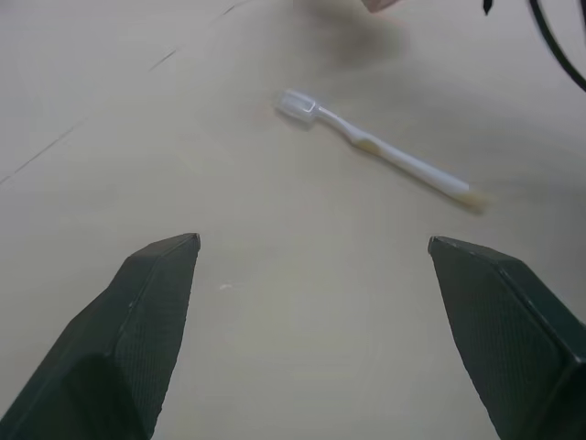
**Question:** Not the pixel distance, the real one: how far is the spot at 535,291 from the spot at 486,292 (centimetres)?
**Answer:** 1 cm.

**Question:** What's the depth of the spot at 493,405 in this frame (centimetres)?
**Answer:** 7 cm.

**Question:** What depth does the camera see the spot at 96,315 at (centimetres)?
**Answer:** 6 cm.

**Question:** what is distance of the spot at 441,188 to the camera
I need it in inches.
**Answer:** 11 in.

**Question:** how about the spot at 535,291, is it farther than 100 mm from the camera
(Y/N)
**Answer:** N.

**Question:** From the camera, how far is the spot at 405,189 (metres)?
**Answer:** 0.27 m.

